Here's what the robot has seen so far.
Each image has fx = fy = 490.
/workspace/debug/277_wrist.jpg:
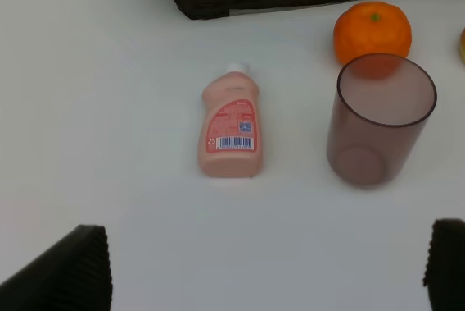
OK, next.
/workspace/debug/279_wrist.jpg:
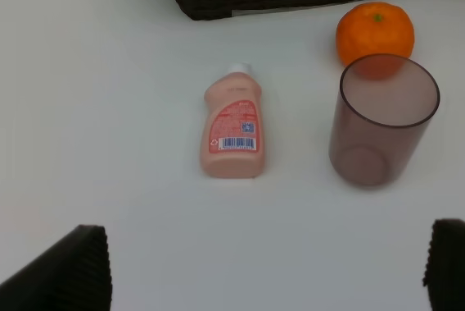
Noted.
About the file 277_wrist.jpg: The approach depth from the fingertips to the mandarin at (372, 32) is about 34.9 centimeters.
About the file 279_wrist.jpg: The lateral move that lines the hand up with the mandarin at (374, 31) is 10.9 centimeters to the right.
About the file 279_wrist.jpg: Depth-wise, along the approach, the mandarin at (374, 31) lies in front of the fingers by 35.0 centimeters.
